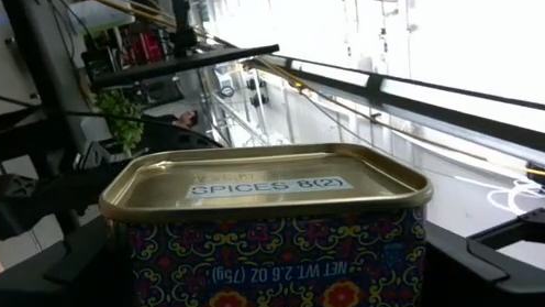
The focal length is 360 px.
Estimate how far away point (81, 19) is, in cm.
111.4
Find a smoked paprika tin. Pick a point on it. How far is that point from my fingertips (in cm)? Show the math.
Where the fingertips would meet: at (255, 208), depth: about 11.0 cm
Smoked paprika tin: at (269, 232), depth: about 6.6 cm
Ahead = object depth - fingertip depth = 6.6 - 11.0 = -4.4 cm
Right of the fingertips: about -0.1 cm
Down from the fingertips: about -0.3 cm
Straight-line distance = sqrt(ahead^2 + right^2 + down^2) = sqrt((-4.4)^2 + (-0.1)^2 + (-0.3)^2) = 4.4 cm
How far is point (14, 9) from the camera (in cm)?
82.9
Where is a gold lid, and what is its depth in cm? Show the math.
Position in the image: (313, 179)
Opposite edges: (106, 190), (422, 174)
Apparent span = sqrt((422 - 106)^2 + (190 - 174)^2) = 316 px
Physical span: about 6.9 cm
Distance = focal length * physical span / apparent span = 360 * 6.9 / 316 = 7.9 cm
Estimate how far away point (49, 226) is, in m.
2.809
